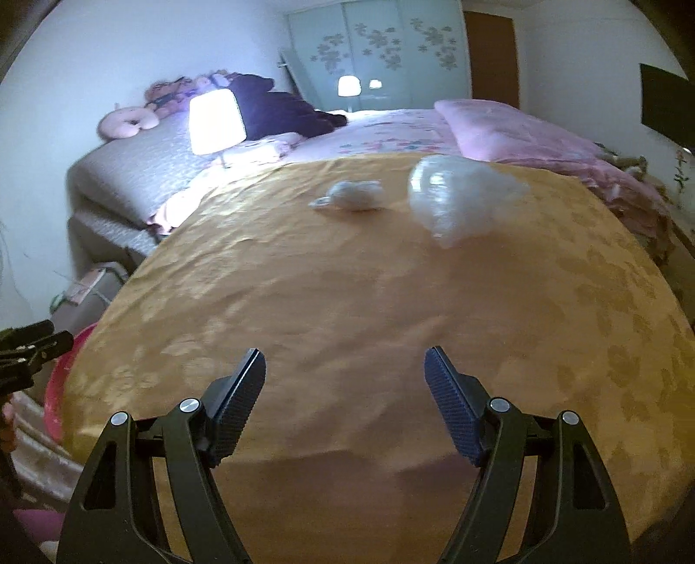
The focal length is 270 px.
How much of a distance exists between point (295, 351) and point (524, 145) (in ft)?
2.415

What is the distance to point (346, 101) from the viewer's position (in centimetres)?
281.6

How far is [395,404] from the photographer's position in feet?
0.378

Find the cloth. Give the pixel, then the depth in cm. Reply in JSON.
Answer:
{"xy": [348, 303], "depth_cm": 16.5}

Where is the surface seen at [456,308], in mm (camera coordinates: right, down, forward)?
(67, 14, 151)

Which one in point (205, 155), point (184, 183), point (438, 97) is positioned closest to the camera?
point (184, 183)

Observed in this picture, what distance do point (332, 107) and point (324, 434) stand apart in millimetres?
3645

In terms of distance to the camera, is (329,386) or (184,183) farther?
(184,183)

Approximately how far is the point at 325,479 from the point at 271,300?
11.8cm

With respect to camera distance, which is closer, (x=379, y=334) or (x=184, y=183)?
(x=379, y=334)

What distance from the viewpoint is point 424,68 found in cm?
236.4

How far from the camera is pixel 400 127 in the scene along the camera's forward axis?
117.7 cm

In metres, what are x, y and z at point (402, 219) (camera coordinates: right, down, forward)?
(0.050, -0.058, 0.229)

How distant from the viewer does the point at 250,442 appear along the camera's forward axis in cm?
10.7

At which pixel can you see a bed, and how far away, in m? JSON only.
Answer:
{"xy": [391, 130], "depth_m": 1.145}

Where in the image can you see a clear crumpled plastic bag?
(461, 199)

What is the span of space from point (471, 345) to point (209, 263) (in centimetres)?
21.7

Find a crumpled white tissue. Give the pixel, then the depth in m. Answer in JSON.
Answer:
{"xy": [354, 195], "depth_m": 0.230}

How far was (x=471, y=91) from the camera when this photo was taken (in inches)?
94.80

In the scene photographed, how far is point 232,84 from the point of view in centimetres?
109.9

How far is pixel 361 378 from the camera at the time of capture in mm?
128
